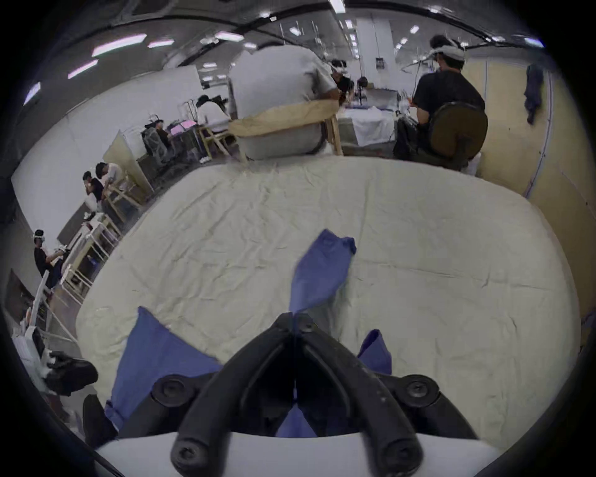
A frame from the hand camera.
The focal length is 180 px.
> ok so the spot at pixel (245, 366) and the spot at pixel (267, 318), which one is further away from the camera in this shot
Answer in a sentence.
Comparing the spot at pixel (245, 366) with the spot at pixel (267, 318), the object at greater depth is the spot at pixel (267, 318).
> ok so the spot at pixel (253, 123) and the spot at pixel (278, 312), which one is further away from the camera in this shot
Answer in a sentence.
Comparing the spot at pixel (253, 123) with the spot at pixel (278, 312), the object at greater depth is the spot at pixel (253, 123).
> ok so the spot at pixel (312, 324) and the spot at pixel (396, 232), which one is further away from the camera in this shot
Answer in a sentence.
Comparing the spot at pixel (312, 324) with the spot at pixel (396, 232), the object at greater depth is the spot at pixel (396, 232).
> Please report the distance between the lens and the spot at pixel (231, 206). No need to be exact. Answer in a sentence.
Relative to the camera, the spot at pixel (231, 206) sits at a depth of 53 cm.
> dist the spot at pixel (396, 232) to the spot at pixel (253, 123)? No need to be exact. Answer in a sentence.
The spot at pixel (396, 232) and the spot at pixel (253, 123) sit about 65 cm from each other.
> Between the spot at pixel (245, 366) and the spot at pixel (231, 206), how far is it? No need to be exact. Answer in a sentence.
As the crow flies, the spot at pixel (231, 206) to the spot at pixel (245, 366) is 54 cm.
